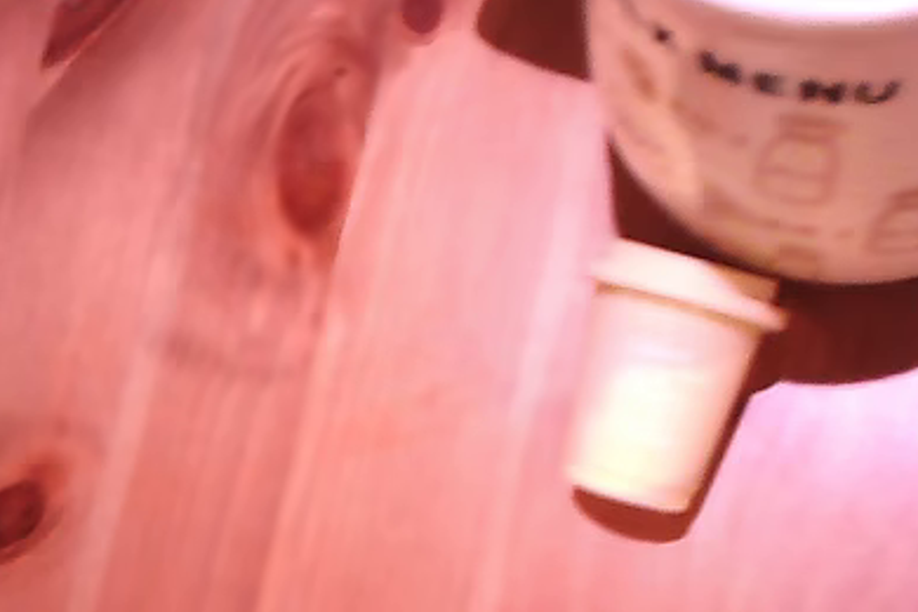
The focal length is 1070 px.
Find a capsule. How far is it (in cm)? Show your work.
Position in the image: (667, 377)
Opposite edges: (628, 504), (698, 262)
Span in pixels = √((698 − 628)² + (504 − 262)²) = 252 px
True span ≈ 4.3 cm
Distance from the camera = focal length × true span / span in pixels = 1070 × 4.3 / 252 = 18.3 cm
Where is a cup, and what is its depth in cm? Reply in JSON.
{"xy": [855, 76], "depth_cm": 12.9}
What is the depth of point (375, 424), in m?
0.229
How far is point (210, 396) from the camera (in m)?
0.243
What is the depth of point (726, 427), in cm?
20.6
